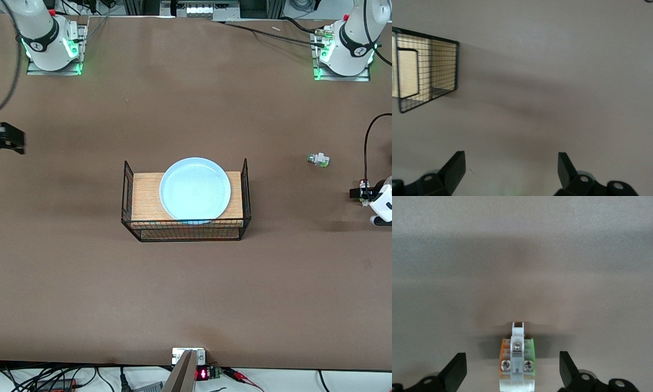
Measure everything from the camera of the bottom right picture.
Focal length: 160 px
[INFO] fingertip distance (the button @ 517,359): 44 mm
